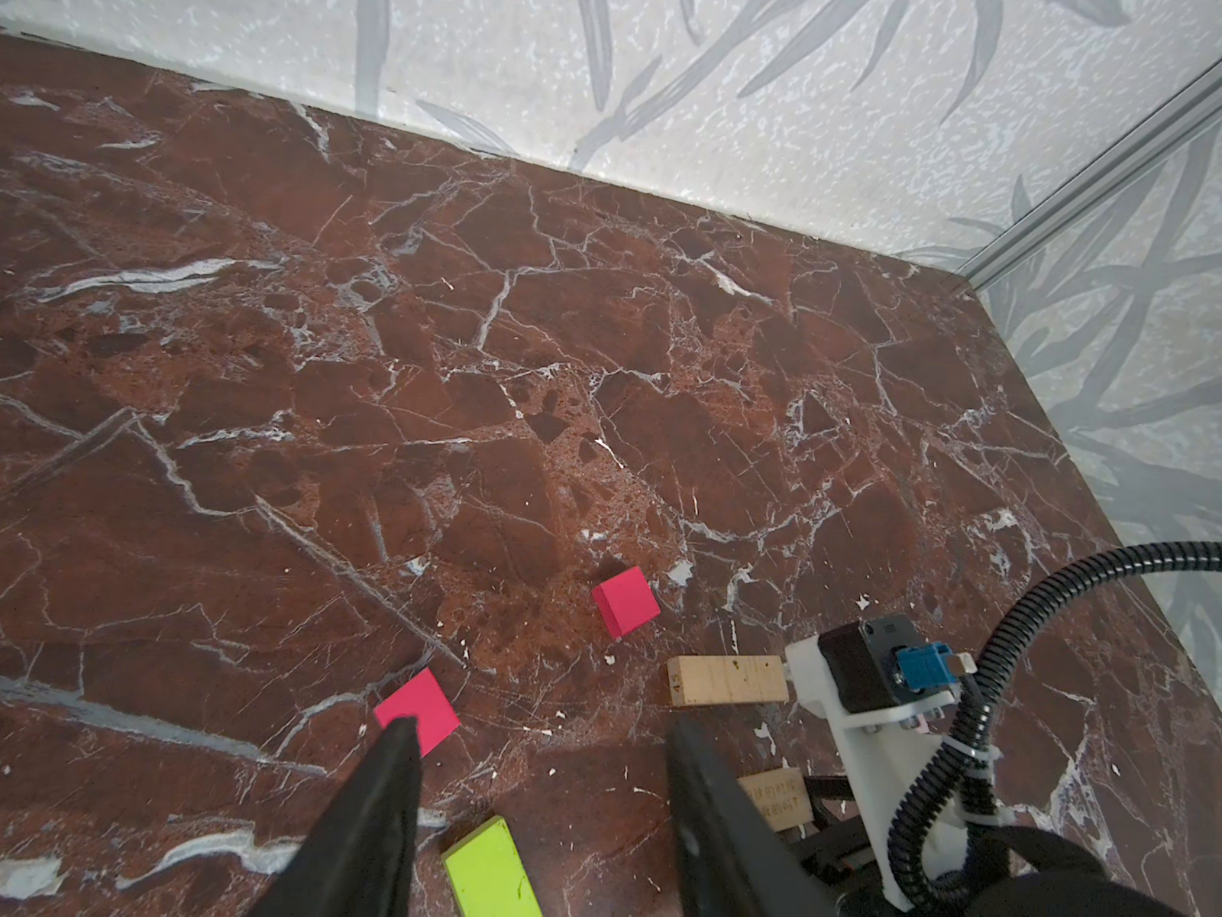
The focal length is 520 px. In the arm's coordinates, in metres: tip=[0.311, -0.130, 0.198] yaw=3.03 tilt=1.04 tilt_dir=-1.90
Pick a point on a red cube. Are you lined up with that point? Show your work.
Red cube: at (417, 701)
Spot straight below the gripper: (409, 773)
Offset right in the image ≈ -0.002 m
Offset up in the image ≈ 0.028 m
Image right, in the arm's axes = (cos(yaw), sin(yaw)) = (cos(3.03), sin(3.03)) = (-0.994, 0.111)
Image up, in the arm's axes = (-sin(yaw), cos(yaw)) = (-0.111, -0.994)
Move = offset right × image right + offset up × image up = -0.002 × (-0.994, 0.111) + 0.028 × (-0.111, -0.994) = (-0.001, -0.028) m
New position = tip + move = (0.311, -0.130) + (-0.001, -0.028) = (0.310, -0.158) m
Length of the move = √((-0.001)² + (-0.028)²) = 0.028 m
Lined up (within 0.02 m)? 0.028 ≥ 0.02, so no
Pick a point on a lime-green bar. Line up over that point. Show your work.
Lime-green bar: at (483, 864)
Spot straight below the gripper: (409, 773)
Offset right in the image ≈ 0.035 m
Offset up in the image ≈ -0.033 m
Image right, in the arm's axes = (cos(yaw), sin(yaw)) = (cos(3.03), sin(3.03)) = (-0.994, 0.111)
Image up, in the arm's axes = (-sin(yaw), cos(yaw)) = (-0.111, -0.994)
Move = offset right × image right + offset up × image up = 0.035 × (-0.994, 0.111) + (-0.033) × (-0.111, -0.994) = (-0.031, 0.037) m
New position = tip + move = (0.311, -0.130) + (-0.031, 0.037) = (0.280, -0.093) m
Length of the move = √((-0.031)² + 0.037²) = 0.048 m
Already lined up (within 0.02 m)? 0.048 ≥ 0.02, so no
